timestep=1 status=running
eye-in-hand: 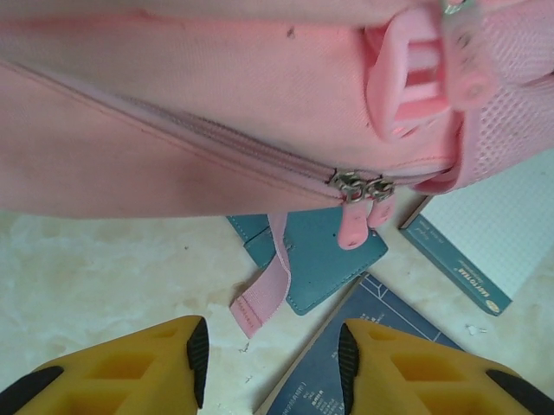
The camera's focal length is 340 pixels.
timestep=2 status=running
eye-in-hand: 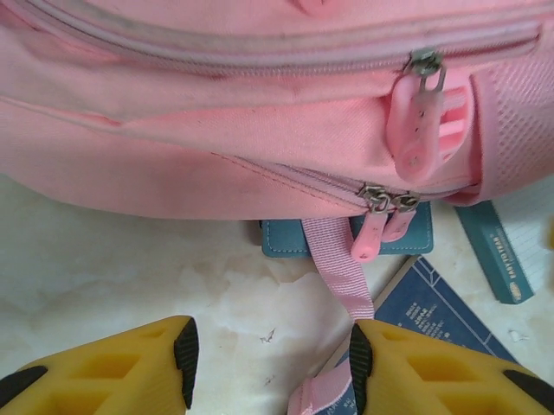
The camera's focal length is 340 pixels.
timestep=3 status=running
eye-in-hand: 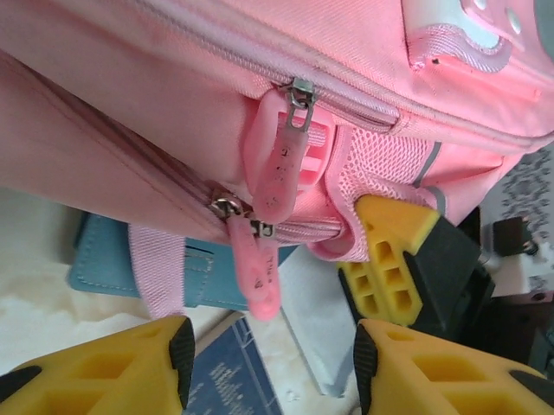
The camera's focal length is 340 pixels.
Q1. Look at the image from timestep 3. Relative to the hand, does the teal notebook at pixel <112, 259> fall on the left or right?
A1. left

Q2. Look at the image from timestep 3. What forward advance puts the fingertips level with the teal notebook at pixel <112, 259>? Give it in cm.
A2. 4.8

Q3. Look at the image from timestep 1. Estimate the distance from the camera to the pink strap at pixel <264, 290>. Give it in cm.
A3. 23.5

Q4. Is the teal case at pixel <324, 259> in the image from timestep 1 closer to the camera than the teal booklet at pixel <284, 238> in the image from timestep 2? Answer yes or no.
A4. no

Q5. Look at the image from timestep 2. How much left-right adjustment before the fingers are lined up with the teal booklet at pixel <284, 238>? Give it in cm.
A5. right by 0.5

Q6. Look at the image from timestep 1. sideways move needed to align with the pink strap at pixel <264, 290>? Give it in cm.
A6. left by 0.6

